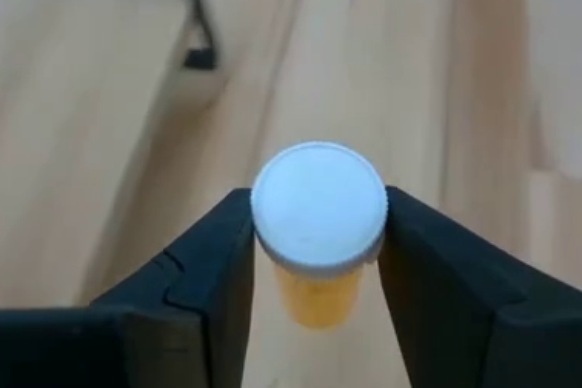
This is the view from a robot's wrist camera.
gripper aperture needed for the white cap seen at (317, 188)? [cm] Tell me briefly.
The span of the white cap seen at (317, 188) from edge to edge is 2.5 centimetres.
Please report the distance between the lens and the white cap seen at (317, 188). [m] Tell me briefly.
The white cap seen at (317, 188) has a depth from the camera of 0.094 metres.
